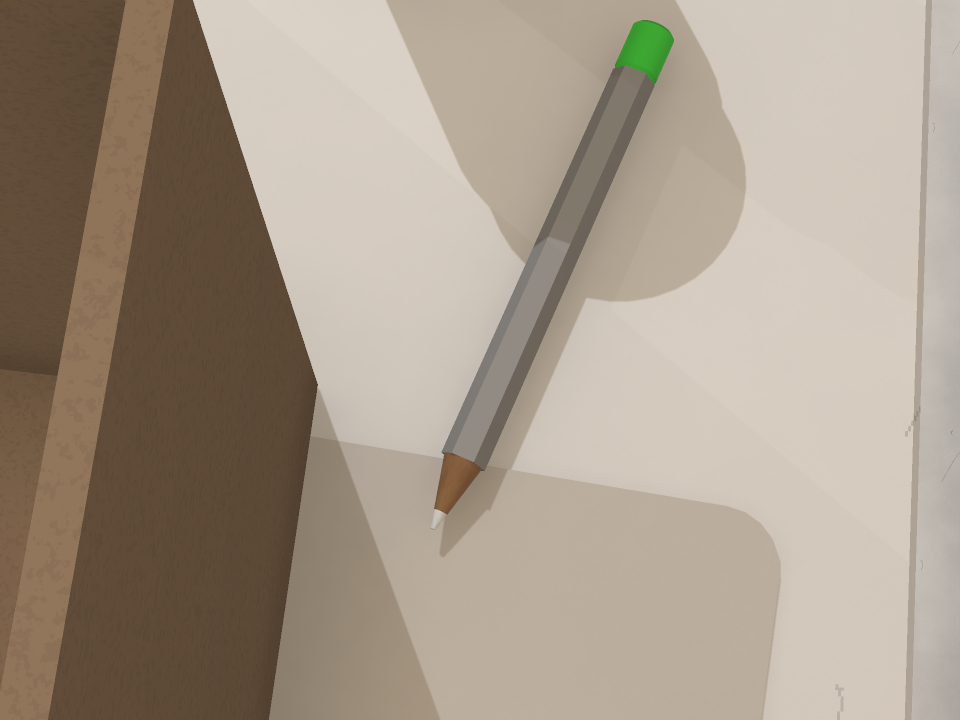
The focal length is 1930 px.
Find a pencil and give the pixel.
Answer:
(551, 263)

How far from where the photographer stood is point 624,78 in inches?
18.29

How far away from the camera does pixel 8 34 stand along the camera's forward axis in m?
0.257

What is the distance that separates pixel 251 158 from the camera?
1.545ft

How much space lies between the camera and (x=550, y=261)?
453mm

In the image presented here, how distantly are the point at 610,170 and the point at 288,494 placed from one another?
0.112 metres

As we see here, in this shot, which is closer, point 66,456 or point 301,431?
point 66,456

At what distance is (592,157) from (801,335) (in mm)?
66

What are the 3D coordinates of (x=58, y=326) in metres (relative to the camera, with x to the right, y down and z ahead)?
(-0.089, -0.007, 0.407)

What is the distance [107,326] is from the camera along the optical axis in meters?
0.231

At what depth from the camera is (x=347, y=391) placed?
17.96 inches

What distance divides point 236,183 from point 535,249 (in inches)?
6.31

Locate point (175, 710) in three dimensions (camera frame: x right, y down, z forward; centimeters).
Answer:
(-4.8, 5.6, 30.6)

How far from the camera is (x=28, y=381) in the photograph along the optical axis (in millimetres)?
452

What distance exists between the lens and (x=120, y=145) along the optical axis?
23.7cm

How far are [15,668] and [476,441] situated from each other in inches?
8.98

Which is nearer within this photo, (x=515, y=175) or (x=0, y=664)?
(x=0, y=664)

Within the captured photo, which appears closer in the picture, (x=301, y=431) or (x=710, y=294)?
(x=301, y=431)
